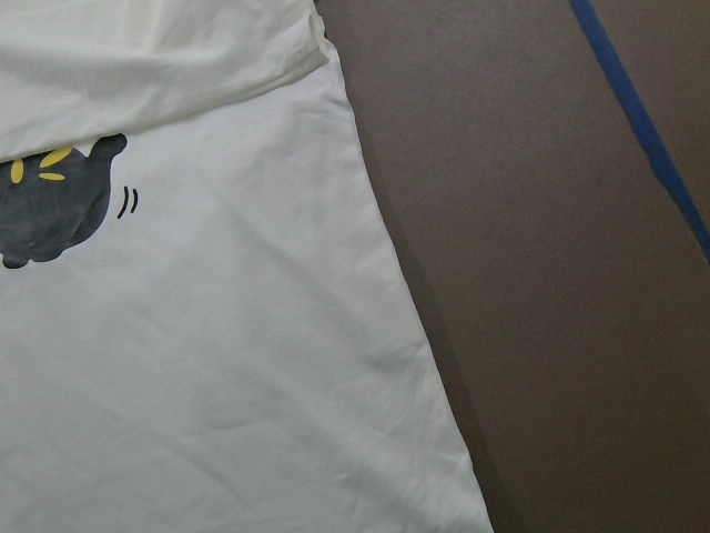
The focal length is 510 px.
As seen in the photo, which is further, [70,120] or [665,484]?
[70,120]

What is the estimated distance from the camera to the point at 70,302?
32.8 cm

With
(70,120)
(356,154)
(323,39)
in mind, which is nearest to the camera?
(356,154)

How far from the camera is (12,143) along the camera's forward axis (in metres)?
0.37

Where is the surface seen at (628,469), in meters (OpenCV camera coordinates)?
(0.123, 0.092, 0.231)

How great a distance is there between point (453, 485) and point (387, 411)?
0.05 metres

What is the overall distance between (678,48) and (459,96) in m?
0.11

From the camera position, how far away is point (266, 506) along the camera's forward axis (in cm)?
26.8

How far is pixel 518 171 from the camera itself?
272 millimetres

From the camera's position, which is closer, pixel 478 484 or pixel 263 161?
pixel 478 484

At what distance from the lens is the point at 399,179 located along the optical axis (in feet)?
0.95

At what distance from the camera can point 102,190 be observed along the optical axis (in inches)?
13.35

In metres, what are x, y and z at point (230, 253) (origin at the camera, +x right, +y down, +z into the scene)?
(-0.075, -0.007, 0.304)

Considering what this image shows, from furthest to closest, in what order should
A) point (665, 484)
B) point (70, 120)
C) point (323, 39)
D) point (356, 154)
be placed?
point (70, 120), point (323, 39), point (356, 154), point (665, 484)

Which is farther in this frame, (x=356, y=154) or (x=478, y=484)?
(x=356, y=154)

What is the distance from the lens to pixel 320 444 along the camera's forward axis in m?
0.27

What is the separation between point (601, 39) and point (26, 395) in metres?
0.40

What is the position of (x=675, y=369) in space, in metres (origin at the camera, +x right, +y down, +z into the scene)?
(0.146, 0.048, 0.235)

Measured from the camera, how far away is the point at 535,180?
269mm

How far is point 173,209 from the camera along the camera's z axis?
12.63 inches

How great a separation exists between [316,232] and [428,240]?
64 mm

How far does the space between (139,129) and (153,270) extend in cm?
9.9

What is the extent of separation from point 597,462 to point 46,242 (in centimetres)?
35.2
